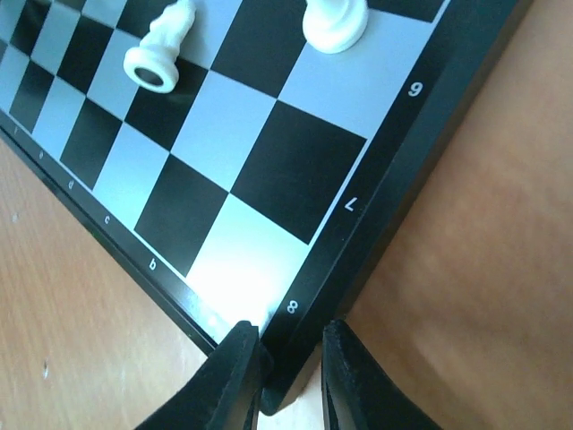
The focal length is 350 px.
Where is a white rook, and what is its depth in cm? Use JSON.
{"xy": [333, 22], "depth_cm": 10.1}
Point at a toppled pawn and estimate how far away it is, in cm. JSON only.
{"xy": [149, 62], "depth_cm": 12.8}
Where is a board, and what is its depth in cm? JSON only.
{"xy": [249, 192], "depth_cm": 11.6}
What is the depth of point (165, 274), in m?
0.130
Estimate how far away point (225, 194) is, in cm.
12.1
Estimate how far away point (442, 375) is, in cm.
8.8
